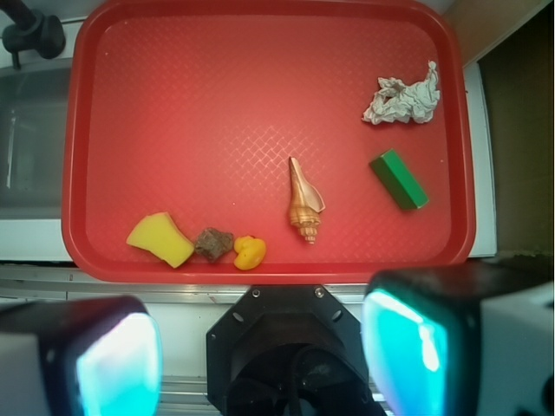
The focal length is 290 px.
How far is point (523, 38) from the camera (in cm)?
23.8
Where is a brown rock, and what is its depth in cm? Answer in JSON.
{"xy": [212, 243], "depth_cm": 26.8}
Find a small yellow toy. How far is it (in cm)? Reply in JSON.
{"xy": [250, 252], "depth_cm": 26.3}
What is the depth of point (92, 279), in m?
0.279
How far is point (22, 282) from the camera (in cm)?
27.8
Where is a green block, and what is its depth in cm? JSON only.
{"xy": [398, 178], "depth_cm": 25.6}
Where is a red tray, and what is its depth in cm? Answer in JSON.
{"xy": [261, 103], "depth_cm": 28.8}
